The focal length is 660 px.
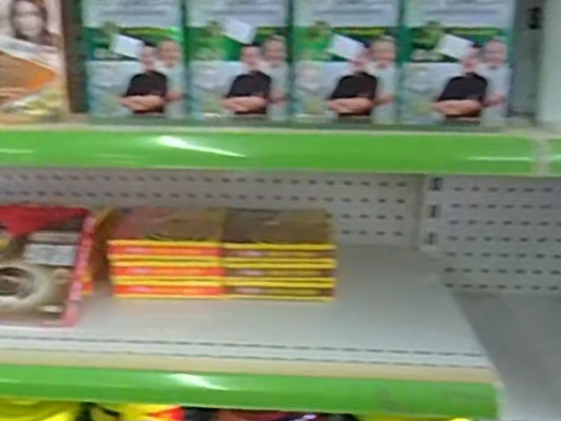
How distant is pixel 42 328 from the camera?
715 millimetres

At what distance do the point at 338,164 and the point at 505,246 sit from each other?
0.570 m

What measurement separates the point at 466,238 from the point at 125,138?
0.663 m

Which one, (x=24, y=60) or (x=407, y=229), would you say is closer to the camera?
(x=24, y=60)

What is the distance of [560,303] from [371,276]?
33.5 centimetres

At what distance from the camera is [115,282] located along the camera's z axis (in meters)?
0.827

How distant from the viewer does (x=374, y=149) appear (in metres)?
0.626

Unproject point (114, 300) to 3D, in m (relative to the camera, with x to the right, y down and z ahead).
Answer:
(-0.214, 0.116, 0.839)

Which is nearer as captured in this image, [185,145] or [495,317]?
[185,145]

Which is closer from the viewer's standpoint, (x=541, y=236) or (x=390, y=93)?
(x=390, y=93)

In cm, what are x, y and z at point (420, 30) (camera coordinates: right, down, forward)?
(12.4, -16.1, 59.0)

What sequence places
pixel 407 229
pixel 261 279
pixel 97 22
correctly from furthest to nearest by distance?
1. pixel 407 229
2. pixel 261 279
3. pixel 97 22

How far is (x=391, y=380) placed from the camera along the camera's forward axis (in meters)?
0.683

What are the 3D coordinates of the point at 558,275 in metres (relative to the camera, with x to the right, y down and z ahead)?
(0.463, 0.107, 1.150)

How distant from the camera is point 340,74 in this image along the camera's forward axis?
589 millimetres

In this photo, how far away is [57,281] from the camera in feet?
2.446

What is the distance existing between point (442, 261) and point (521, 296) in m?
0.146

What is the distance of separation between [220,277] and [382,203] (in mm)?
334

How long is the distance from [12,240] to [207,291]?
0.828 ft

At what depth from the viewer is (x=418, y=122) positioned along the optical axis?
616 mm

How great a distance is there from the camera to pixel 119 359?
2.214ft

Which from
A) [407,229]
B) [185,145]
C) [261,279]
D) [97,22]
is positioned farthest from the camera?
[407,229]

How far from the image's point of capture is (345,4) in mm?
569
